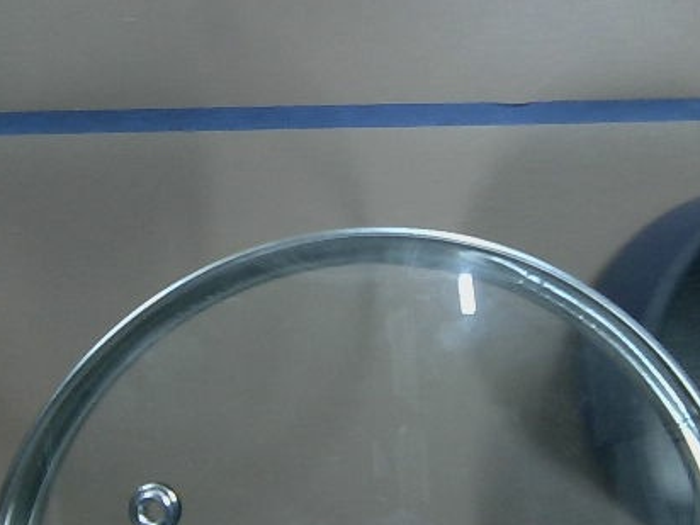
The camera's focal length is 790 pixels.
How far away does the surface at (140, 412) sit from the point where this was shot? No need to be exact.
Answer:
It's about 218 millimeters away.
is the surface at (452, 199) more distant from the lens than the surface at (631, 381)
(Y/N)
Answer:
Y
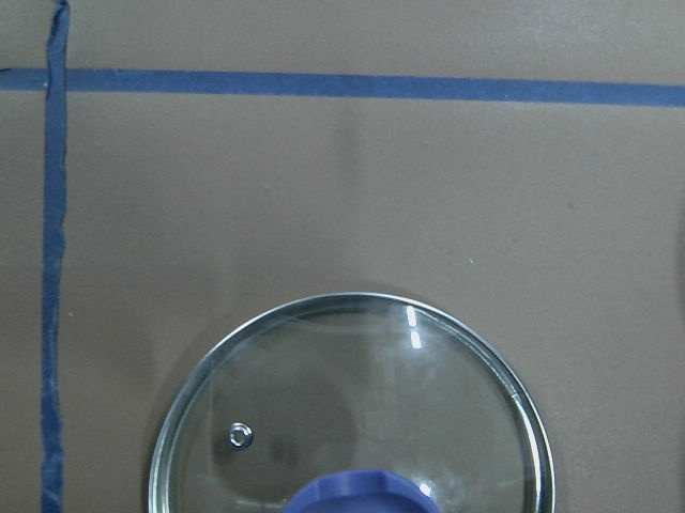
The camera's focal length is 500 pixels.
How far away does the surface at (15, 98) sit from the point where this was shot? No need to be exact.
Answer:
It's about 216 millimeters away.
